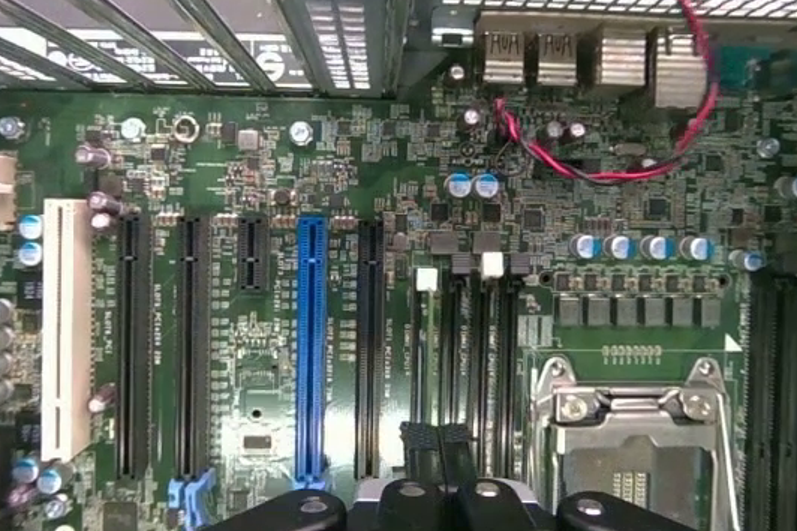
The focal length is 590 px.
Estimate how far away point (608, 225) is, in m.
0.22
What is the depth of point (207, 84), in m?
0.20
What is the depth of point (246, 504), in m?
0.21
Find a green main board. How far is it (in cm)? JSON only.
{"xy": [381, 158], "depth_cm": 21.2}
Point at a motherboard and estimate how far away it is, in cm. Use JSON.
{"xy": [304, 278], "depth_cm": 20.3}
